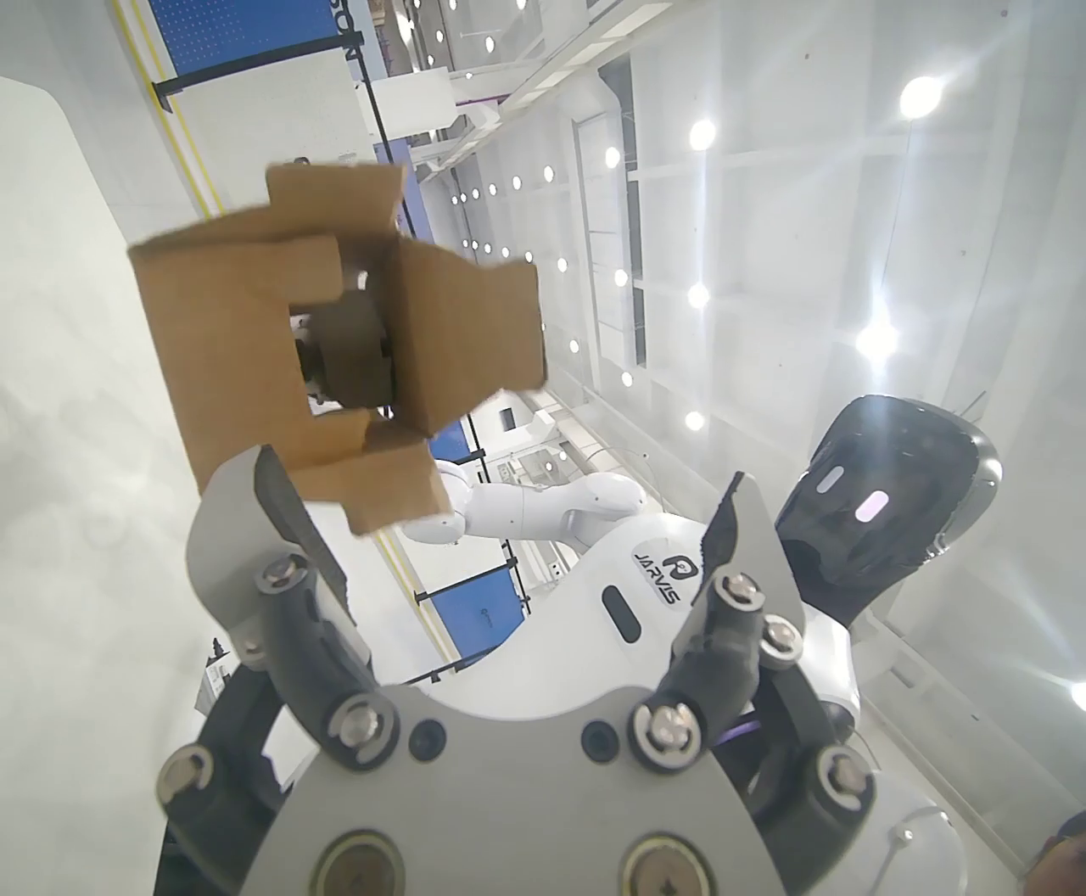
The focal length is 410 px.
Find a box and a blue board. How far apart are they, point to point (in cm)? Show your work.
Box: at (221, 284), depth: about 11.8 cm
Blue board: at (216, 38), depth: about 189.3 cm
Difference in the image plane: about 262.6 cm
Depth difference = 189.3 - 11.8 = 177.5 cm
Distance = sqrt(difference in the image plane^2 + depth difference^2) = sqrt(262.6^2 + 177.5^2) = 317.0 cm
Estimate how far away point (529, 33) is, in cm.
473.6
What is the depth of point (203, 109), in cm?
201.7
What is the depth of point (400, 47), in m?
5.059
